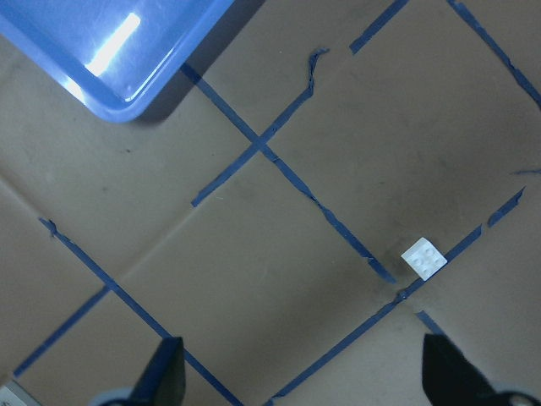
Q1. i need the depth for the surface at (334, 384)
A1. 469 mm

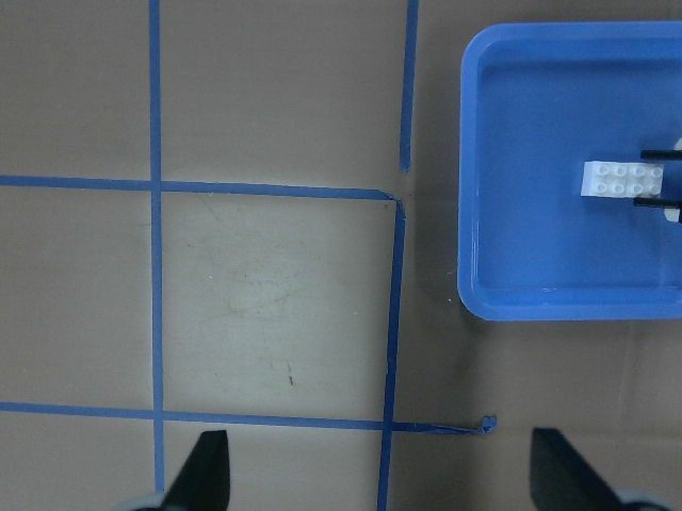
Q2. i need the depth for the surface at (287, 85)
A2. 466 mm

